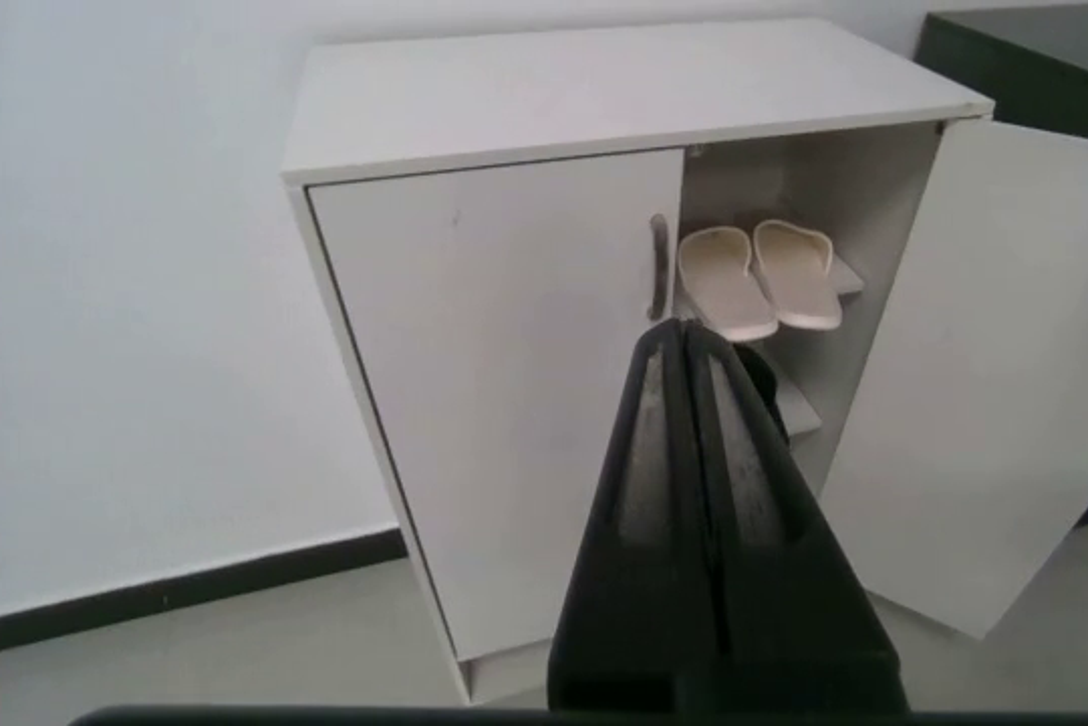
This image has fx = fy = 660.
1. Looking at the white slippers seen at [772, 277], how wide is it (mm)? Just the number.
134
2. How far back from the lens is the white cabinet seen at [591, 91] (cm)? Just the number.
43.2
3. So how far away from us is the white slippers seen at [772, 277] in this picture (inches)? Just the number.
23.2
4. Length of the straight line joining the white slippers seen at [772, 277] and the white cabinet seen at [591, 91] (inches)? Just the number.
9.4
